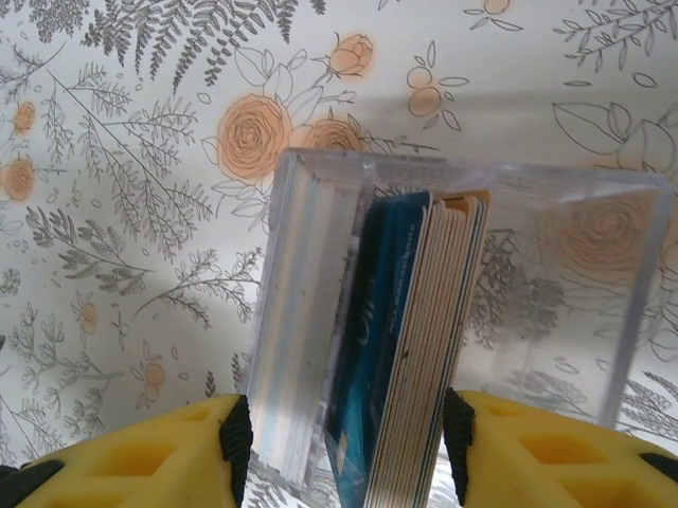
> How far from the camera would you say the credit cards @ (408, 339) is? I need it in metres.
About 0.100 m.
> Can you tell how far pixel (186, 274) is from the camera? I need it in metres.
About 0.204 m.
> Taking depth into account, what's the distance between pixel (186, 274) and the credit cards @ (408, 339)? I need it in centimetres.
About 14.0 cm.
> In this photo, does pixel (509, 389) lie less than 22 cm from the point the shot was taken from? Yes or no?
Yes.
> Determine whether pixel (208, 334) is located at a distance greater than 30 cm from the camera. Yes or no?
No.
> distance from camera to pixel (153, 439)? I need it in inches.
About 2.8 in.
